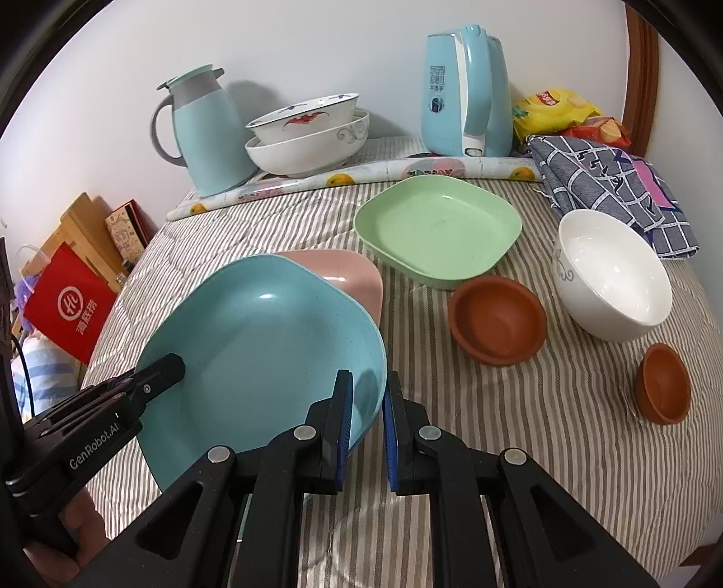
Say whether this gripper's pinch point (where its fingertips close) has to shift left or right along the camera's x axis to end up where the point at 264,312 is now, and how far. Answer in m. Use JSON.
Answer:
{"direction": "left", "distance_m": 0.064}

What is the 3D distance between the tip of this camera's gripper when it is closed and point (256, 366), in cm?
6.6

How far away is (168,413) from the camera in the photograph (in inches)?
4.98

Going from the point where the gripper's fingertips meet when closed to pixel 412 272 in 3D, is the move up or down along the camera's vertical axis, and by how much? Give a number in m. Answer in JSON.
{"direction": "up", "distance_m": 0.065}

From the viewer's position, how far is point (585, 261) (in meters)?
0.193

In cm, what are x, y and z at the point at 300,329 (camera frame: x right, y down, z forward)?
(-3.7, 1.2, 15.1)

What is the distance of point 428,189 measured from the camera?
0.950 feet

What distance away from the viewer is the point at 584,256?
0.192 meters

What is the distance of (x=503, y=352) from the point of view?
183 millimetres

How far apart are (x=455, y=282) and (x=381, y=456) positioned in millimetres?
133

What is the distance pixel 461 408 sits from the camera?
17.0 cm

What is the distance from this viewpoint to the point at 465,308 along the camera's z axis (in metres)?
0.191

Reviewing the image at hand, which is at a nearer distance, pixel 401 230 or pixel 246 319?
pixel 246 319

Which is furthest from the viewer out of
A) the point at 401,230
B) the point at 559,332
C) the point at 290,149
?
the point at 290,149

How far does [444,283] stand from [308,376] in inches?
4.87

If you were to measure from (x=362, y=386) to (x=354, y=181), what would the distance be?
0.292 metres

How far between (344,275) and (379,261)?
5.6cm

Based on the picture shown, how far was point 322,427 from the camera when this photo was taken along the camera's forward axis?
80 mm

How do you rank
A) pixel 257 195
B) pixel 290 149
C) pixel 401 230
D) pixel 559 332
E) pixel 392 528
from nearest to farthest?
pixel 392 528, pixel 559 332, pixel 401 230, pixel 290 149, pixel 257 195

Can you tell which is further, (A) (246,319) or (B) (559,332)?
(B) (559,332)

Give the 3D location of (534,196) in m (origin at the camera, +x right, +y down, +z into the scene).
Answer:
(0.215, -0.144, 0.290)

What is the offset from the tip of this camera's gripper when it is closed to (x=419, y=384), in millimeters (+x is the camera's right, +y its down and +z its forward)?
(35, 16, 55)

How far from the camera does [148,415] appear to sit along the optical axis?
0.387 feet

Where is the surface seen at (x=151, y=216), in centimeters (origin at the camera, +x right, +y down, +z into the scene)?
(-62.6, -26.5, 59.3)

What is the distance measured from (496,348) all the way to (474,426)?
59 mm

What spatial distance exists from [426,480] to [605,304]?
0.529 feet

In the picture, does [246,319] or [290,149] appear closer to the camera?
[246,319]
